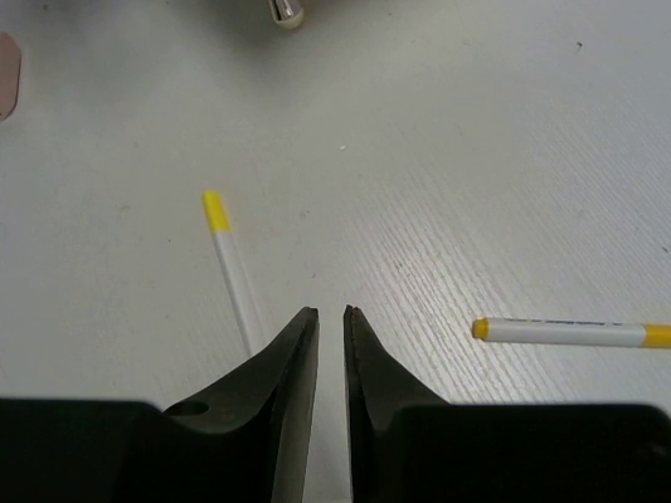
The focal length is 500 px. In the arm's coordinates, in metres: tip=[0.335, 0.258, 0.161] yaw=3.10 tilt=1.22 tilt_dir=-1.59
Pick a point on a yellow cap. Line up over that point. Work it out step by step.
Yellow cap: pixel (213, 204)
Spot straight below the gripper: (359, 375)
Offset right in the picture: about -0.096 m
Offset up in the picture: about 0.110 m
Picture right, in the arm's axes = (cos(yaw), sin(yaw)) = (cos(3.10), sin(3.10)) = (-0.999, 0.042)
Picture up, in the arm's axes = (-sin(yaw), cos(yaw)) = (-0.042, -0.999)
Move = offset right * picture right + offset up * picture up = -0.096 * (-0.999, 0.042) + 0.110 * (-0.042, -0.999) = (0.091, -0.114) m
Target = tip + move = (0.335, 0.258) + (0.091, -0.114) = (0.426, 0.144) m
Distance to move = sqrt(0.091^2 + (-0.114)^2) = 0.146 m
Lined up before moving (within 0.02 m)? 0.146 >= 0.02, so no
